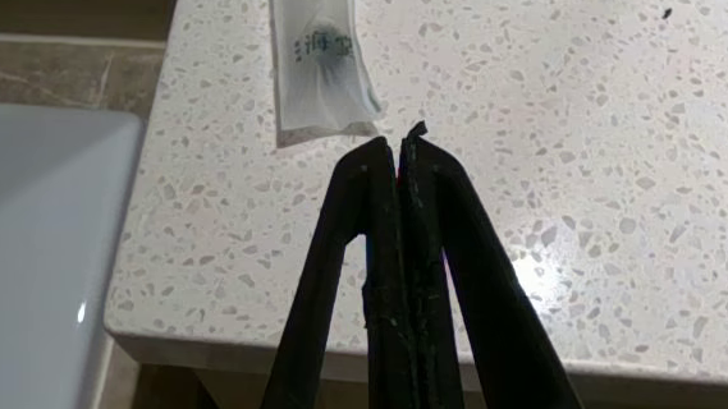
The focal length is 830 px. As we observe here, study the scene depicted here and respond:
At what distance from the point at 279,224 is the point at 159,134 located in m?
0.057

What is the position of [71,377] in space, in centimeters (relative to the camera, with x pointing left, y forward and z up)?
(17.5, 48.2, -10.3)

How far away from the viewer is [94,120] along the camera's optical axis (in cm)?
57.1

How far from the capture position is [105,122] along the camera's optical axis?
571mm

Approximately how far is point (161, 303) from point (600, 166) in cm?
15.4

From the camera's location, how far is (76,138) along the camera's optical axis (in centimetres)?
56.3

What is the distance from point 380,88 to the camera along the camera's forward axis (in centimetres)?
30.0

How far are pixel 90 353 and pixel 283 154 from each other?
0.274m

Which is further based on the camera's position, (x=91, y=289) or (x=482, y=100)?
(x=91, y=289)

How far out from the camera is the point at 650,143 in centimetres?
29.0

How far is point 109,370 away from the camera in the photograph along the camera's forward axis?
1.707ft

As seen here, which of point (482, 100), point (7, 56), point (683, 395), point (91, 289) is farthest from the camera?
point (7, 56)

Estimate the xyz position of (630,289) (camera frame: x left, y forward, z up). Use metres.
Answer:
(-0.083, 0.265, -0.027)

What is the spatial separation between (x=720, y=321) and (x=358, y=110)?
135mm

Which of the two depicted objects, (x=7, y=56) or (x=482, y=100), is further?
(x=7, y=56)

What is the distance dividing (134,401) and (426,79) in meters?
0.319

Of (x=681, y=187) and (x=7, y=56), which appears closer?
(x=681, y=187)

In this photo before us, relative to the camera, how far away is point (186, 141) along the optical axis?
290 mm

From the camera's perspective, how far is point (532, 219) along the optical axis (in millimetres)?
276

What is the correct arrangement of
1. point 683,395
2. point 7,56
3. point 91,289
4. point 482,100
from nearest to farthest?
point 683,395 → point 482,100 → point 91,289 → point 7,56

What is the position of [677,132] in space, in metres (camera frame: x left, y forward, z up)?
(-0.108, 0.292, 0.025)

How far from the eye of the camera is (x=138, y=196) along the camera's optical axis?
0.282m

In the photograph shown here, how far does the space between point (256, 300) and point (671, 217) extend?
13.9 cm
